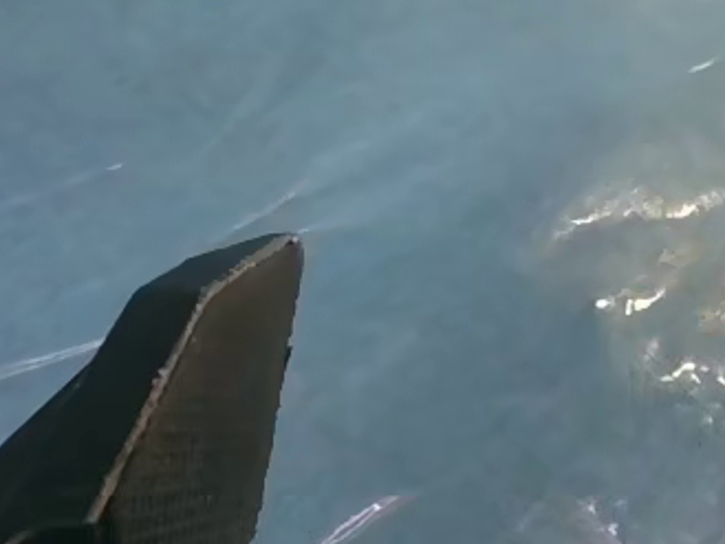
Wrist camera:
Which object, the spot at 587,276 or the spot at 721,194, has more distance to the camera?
The spot at 721,194.

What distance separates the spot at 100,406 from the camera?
0.070 m.

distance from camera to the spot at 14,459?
0.068 m.

